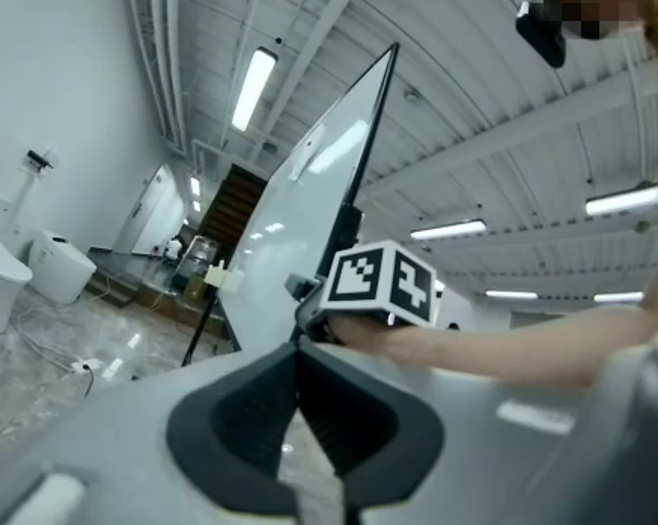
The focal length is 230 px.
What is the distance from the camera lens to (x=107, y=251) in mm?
2678

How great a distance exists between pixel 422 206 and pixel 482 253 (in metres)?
1.657

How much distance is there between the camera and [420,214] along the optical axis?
344.9cm

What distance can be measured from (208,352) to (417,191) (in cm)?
330.5

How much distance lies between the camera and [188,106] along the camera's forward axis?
223.0 cm

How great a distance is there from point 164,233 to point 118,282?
2.898 metres

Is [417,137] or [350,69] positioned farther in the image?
[417,137]

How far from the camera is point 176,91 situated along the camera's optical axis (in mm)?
1683

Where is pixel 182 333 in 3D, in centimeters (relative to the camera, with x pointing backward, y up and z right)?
(-243.8, -93.9, -177.1)

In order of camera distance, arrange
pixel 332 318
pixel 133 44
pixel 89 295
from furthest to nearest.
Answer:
1. pixel 89 295
2. pixel 133 44
3. pixel 332 318

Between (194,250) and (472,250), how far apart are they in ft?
16.266

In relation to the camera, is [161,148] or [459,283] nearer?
[161,148]

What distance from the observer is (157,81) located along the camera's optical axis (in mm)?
1598

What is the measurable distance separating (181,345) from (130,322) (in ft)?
2.027

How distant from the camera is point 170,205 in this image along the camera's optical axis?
4.301 metres

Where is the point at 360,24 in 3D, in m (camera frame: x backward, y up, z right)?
(-1.106, 1.656, 0.303)

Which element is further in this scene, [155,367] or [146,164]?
[146,164]

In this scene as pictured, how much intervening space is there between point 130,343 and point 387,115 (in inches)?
126.33

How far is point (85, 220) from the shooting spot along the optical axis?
5.746 feet

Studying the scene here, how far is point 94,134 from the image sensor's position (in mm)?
1273

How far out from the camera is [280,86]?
183.5 centimetres

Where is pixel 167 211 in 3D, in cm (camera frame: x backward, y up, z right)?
(-434.2, 112.4, -371.8)

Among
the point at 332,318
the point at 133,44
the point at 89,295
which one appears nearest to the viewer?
the point at 332,318
